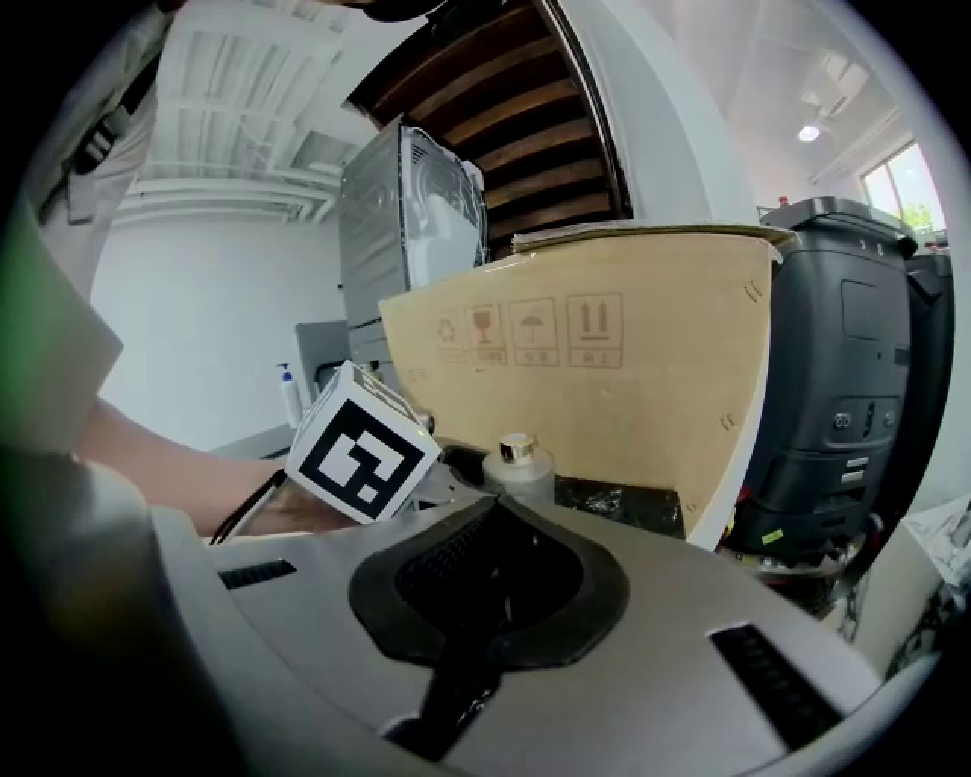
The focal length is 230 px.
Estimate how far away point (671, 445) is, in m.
0.203
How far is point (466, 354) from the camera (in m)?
0.287
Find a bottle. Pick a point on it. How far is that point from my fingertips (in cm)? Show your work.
Where the fingertips would meet: at (480, 493), depth ≈ 10.7 cm
Bottle: at (521, 468), depth ≈ 17.9 cm
Ahead = object depth − fingertip depth = 17.9 − 10.7 = 7.2 cm
Right of the fingertips ≈ 2.9 cm
Down from the fingertips ≈ 1.4 cm
Total distance = √(ahead² + right² + down²) = √(7.2² + 2.9² + 1.4²) = 7.9 cm
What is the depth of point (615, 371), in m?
0.204
